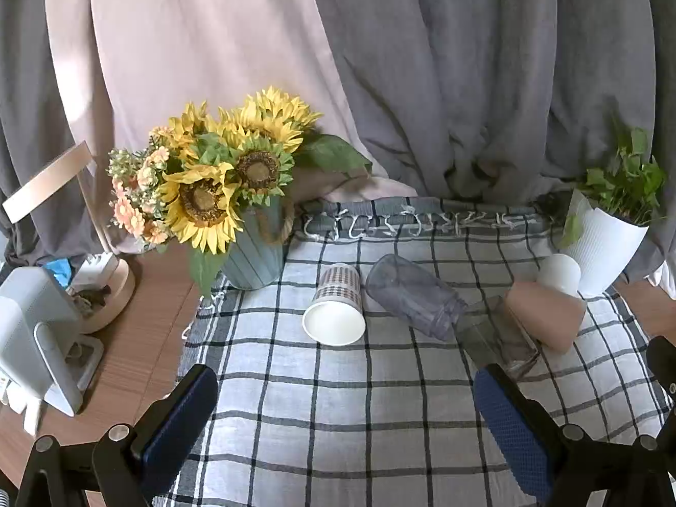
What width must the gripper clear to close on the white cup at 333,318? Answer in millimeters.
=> 62 mm
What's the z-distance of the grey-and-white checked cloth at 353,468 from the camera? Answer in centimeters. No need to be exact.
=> 27 cm
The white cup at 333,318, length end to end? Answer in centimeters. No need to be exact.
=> 10 cm
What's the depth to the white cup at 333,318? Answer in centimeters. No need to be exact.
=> 36 cm
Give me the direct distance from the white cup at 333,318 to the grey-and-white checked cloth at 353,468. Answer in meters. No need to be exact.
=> 0.17 m
